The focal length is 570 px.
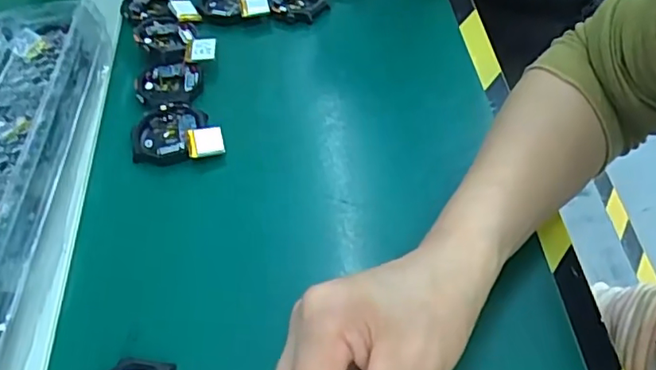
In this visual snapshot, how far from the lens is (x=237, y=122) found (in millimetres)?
405

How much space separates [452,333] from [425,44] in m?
0.292

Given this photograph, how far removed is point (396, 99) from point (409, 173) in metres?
0.067

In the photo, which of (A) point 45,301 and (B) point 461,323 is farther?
(A) point 45,301

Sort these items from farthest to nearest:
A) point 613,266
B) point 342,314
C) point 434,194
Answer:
point 613,266
point 434,194
point 342,314

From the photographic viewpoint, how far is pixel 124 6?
0.488m

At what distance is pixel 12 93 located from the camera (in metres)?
0.390

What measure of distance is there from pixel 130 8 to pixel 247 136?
0.180 metres

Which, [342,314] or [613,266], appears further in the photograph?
[613,266]

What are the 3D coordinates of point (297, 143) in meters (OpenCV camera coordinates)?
(-0.021, -0.029, 0.399)

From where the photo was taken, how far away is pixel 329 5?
481 millimetres

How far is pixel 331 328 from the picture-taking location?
0.214 m

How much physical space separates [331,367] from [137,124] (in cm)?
26.3

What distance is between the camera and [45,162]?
0.373m

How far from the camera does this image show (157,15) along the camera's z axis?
0.476 m

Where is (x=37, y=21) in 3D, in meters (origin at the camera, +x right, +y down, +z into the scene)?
(-0.217, -0.123, 0.430)

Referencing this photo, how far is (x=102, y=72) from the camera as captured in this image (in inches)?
17.70

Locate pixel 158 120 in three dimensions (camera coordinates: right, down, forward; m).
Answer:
(-0.122, -0.047, 0.413)

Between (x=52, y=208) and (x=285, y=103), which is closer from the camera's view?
(x=52, y=208)

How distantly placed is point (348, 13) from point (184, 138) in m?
0.186

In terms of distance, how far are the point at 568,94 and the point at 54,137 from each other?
0.325 meters

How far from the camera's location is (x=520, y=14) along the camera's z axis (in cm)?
67.1

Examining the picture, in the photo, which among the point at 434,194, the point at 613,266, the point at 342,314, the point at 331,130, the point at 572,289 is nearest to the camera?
the point at 342,314
